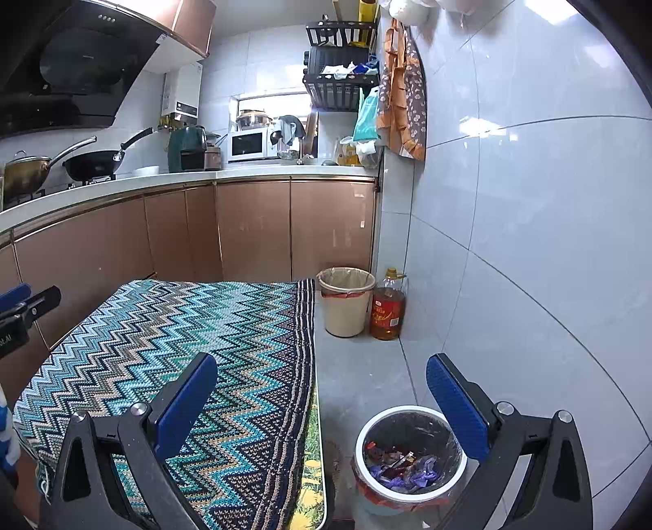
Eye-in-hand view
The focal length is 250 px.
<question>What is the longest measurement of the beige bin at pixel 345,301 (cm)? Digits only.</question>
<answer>36.6</answer>
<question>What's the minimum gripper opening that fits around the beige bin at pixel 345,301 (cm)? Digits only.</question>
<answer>23.0</answer>
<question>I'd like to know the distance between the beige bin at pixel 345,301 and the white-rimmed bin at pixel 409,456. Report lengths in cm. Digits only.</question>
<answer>72.9</answer>
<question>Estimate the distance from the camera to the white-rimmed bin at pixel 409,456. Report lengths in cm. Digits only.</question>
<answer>50.7</answer>
